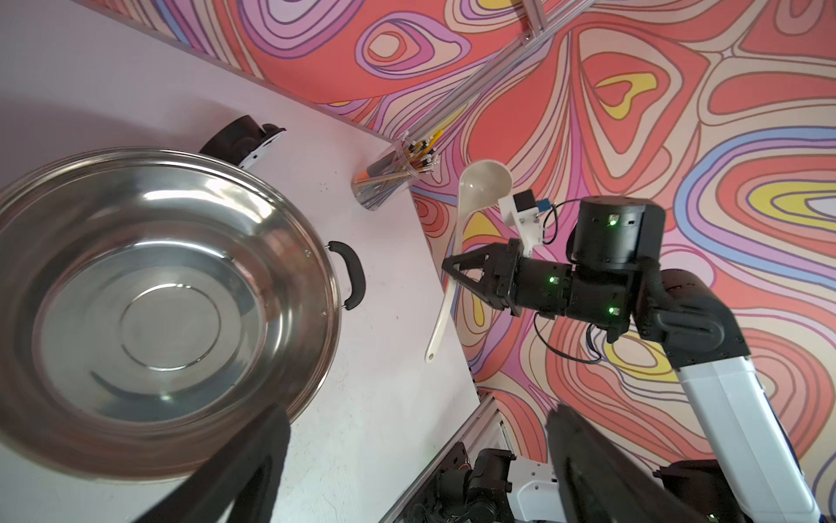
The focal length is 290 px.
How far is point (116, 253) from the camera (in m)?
0.29
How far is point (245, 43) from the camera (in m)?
0.50
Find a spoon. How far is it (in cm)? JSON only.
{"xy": [486, 182], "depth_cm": 43.0}
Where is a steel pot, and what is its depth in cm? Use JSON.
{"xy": [170, 291], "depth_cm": 32.8}
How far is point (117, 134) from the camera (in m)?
0.34
